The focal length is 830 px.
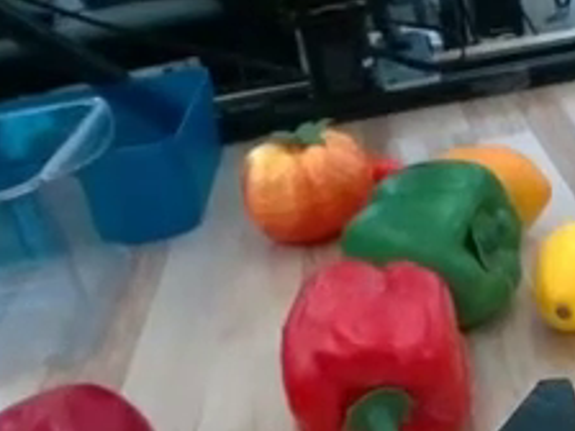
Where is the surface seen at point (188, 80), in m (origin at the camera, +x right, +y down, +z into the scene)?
(-0.075, -0.110, 0.738)

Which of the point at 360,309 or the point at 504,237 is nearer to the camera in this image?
the point at 360,309

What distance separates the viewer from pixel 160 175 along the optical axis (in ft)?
1.92

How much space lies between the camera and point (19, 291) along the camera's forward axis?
46.9 cm

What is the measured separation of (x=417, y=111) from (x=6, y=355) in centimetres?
40.3

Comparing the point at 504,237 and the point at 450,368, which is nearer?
the point at 450,368

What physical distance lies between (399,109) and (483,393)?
43.2 centimetres

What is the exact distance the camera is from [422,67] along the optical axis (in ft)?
2.56

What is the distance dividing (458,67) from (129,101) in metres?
0.29

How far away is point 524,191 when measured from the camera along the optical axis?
0.46 metres

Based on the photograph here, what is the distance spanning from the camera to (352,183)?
0.52 m

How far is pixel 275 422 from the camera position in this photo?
0.38m

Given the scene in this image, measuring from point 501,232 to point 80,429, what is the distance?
0.669 feet

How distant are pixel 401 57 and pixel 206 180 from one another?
24.0 centimetres

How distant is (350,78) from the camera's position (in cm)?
74.5

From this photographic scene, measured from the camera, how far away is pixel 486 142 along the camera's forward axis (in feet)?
2.10

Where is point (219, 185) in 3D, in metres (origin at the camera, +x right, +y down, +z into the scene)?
(-0.048, -0.022, 0.681)

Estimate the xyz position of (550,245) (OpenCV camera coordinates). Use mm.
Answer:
(122, 13, 374)

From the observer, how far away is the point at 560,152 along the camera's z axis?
0.58 m

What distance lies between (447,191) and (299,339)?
0.12 m
